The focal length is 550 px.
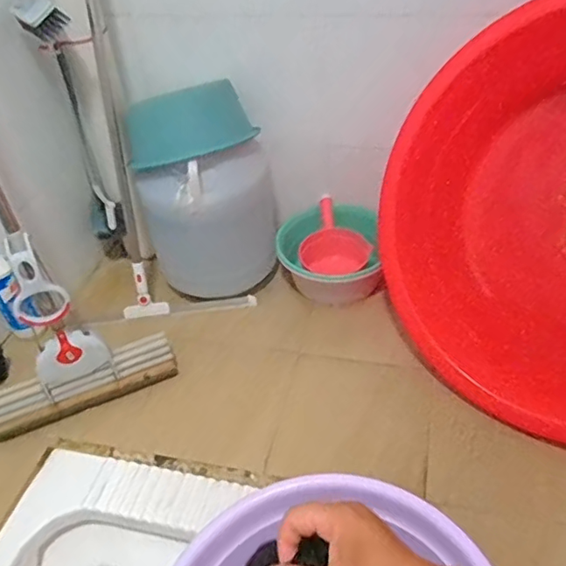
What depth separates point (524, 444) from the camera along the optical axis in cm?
104.0

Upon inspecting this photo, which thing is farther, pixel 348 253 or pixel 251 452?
pixel 348 253

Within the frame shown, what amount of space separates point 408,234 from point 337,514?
77.3 cm

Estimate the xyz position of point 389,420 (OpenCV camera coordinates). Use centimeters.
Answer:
(21.1, 27.0, 107.1)

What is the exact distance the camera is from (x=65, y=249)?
1.386 m

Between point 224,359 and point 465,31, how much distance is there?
1123 mm

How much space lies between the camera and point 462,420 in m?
1.071

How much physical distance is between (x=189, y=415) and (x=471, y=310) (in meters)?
0.630

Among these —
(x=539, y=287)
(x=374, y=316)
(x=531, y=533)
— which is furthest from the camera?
(x=374, y=316)

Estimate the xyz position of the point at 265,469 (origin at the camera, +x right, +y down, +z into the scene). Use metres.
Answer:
(-0.032, 0.355, 1.048)

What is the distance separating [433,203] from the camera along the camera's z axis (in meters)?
1.066

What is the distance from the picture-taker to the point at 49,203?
52.45 inches

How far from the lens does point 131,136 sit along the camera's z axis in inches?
47.96

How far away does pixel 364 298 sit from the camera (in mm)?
1304

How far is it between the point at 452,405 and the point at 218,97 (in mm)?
826

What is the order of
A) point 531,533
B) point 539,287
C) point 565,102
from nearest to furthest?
point 531,533, point 565,102, point 539,287

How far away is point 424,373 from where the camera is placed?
1147 millimetres

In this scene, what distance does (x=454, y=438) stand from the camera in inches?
40.94

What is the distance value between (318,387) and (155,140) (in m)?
0.648

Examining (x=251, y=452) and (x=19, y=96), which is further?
(x=19, y=96)

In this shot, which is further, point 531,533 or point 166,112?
point 166,112

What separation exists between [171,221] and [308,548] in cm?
98.8

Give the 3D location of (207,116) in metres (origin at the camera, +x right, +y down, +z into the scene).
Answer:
(-0.166, -0.370, 1.228)
